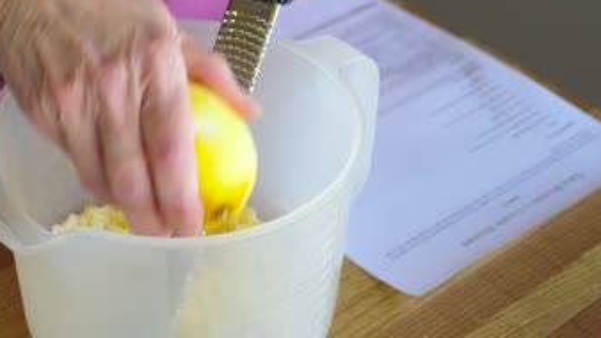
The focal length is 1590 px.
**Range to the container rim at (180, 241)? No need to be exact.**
about 30 inches

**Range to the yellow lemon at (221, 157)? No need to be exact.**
about 32 inches

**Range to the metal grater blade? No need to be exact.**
about 34 inches

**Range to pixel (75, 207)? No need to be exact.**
about 37 inches

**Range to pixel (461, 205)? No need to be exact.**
about 39 inches

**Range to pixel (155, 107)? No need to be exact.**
about 30 inches

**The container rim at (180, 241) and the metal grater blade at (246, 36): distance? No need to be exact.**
about 6 inches

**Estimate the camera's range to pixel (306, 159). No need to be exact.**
about 36 inches

